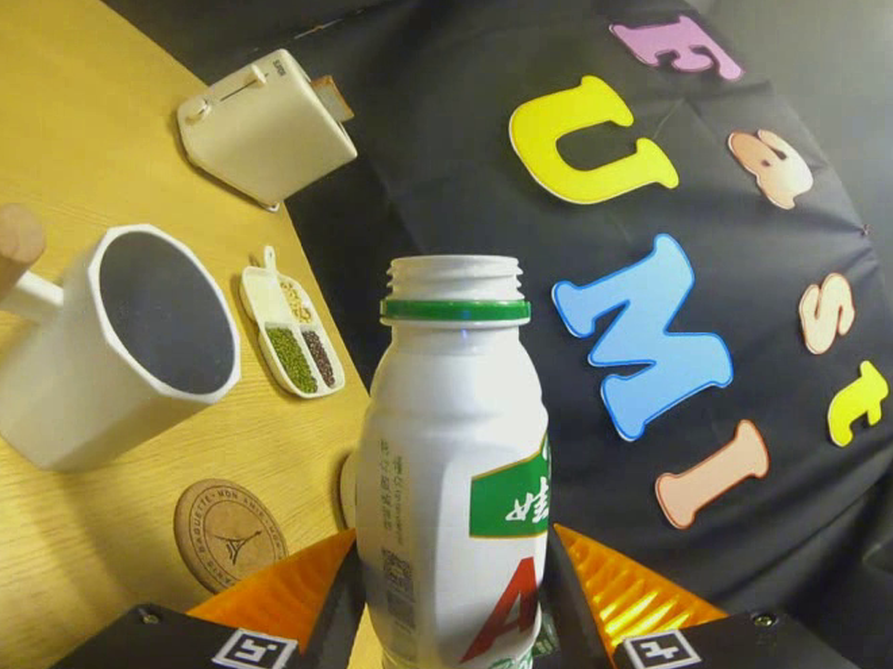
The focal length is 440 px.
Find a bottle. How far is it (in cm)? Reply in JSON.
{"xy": [449, 460], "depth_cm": 9.2}
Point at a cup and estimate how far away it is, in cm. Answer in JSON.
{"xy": [124, 361], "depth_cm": 10.2}
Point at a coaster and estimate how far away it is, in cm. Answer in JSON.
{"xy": [227, 527], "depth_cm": 21.7}
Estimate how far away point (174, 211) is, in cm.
34.1
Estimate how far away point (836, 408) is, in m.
0.71
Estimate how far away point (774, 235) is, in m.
0.70
